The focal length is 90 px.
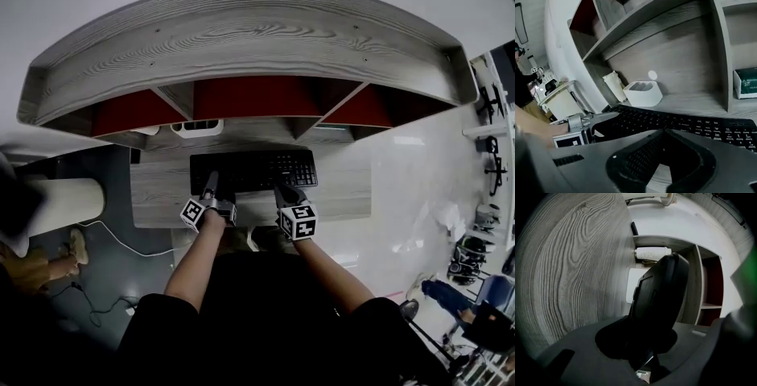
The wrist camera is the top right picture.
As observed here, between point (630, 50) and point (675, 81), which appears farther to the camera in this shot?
point (630, 50)

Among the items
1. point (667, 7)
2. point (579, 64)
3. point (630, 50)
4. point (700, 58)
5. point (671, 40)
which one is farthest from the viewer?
point (579, 64)

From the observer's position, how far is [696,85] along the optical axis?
12.15 inches

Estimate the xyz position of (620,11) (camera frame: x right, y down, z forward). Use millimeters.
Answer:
(-84, -334, 286)

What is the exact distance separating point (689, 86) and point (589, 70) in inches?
21.32

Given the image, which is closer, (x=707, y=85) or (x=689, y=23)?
(x=689, y=23)

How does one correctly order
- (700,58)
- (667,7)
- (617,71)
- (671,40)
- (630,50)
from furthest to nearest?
(617,71), (630,50), (671,40), (700,58), (667,7)

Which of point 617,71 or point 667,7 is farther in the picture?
point 617,71

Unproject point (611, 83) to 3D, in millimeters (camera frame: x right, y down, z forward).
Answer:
(-145, -74, 549)

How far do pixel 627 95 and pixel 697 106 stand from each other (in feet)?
1.08

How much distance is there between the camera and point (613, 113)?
0.29 metres

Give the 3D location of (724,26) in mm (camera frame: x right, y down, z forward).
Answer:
(147, -125, 82)

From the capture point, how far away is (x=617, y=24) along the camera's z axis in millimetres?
221

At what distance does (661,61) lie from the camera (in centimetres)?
34.8

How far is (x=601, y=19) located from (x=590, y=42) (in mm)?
325

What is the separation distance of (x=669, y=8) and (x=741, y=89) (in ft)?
1.09

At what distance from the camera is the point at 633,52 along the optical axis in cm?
41.0

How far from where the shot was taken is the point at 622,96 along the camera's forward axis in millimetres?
596

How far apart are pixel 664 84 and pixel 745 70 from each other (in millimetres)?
333

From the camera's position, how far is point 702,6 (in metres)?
0.13

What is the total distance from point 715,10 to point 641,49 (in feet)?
1.04

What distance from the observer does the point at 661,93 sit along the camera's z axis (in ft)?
1.49

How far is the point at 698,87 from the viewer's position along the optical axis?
0.31m
